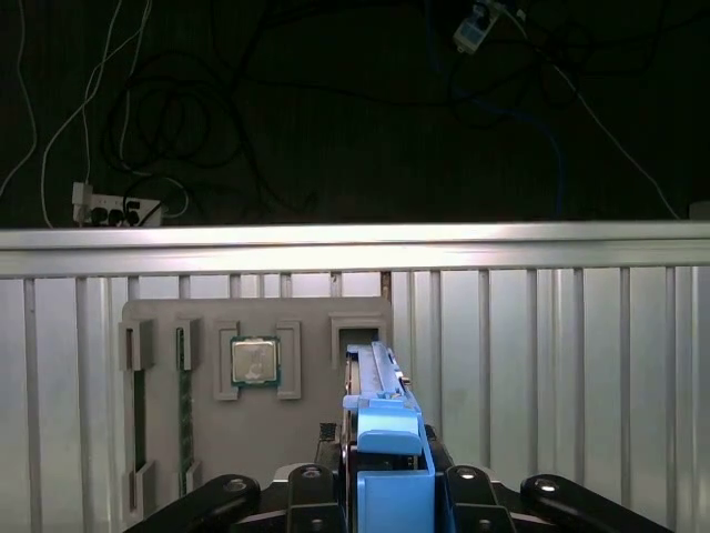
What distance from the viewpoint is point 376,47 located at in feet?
3.833

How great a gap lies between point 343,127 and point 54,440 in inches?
39.45

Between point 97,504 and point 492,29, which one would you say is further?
point 492,29

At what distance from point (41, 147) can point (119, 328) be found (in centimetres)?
113.1

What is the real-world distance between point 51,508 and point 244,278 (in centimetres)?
23.6

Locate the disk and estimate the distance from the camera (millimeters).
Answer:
(376,388), 176 millimeters

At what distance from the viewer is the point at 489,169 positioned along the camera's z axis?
1195mm

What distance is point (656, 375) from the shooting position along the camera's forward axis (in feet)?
1.192

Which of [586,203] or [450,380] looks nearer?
[450,380]

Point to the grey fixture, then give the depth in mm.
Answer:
[200, 318], 335 mm

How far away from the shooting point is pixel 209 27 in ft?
3.778

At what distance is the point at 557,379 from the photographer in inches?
14.16

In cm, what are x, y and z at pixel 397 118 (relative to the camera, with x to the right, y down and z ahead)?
(11.5, -41.4, 117.9)

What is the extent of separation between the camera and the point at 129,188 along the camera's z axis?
45.47 inches

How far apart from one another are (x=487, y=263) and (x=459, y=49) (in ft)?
3.388

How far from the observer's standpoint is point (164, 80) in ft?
3.788

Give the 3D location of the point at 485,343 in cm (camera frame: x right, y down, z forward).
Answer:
(10.6, 5.8, 35.7)

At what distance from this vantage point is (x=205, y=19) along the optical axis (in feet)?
3.775
